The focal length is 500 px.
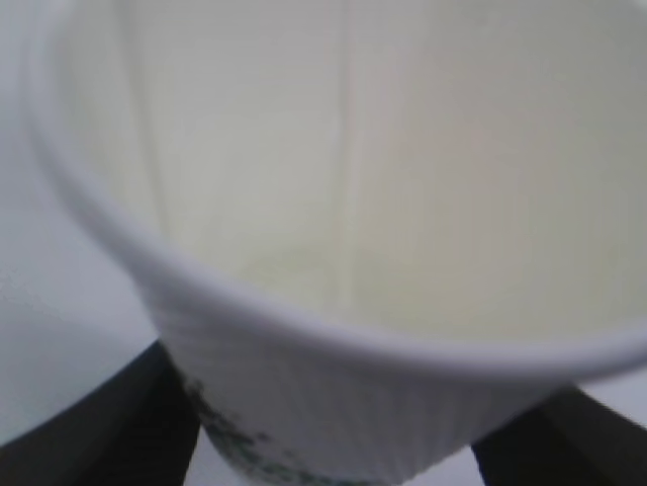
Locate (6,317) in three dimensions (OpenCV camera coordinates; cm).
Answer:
(-14.1, 4.0, 22.3)

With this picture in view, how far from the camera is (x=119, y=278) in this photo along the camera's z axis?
0.243 metres

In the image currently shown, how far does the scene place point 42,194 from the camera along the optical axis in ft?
0.919

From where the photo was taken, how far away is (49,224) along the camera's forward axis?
265 millimetres

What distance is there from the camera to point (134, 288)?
23.6 cm

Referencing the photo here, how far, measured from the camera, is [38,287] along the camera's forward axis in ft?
0.773

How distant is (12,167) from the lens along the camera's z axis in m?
0.295

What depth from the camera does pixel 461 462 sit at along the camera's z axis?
195 millimetres

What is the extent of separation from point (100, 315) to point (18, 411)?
0.161ft

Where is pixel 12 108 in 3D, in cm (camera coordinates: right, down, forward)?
(-20.9, -7.9, 33.8)

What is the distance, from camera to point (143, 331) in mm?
224

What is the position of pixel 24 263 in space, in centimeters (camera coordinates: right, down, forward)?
(-14.6, 1.8, 24.5)

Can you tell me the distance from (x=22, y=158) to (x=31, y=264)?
3.60 inches

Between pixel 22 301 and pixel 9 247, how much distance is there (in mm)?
37

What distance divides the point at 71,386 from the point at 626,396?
238 millimetres

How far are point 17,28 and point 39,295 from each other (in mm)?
293

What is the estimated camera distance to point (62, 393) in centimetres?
20.0
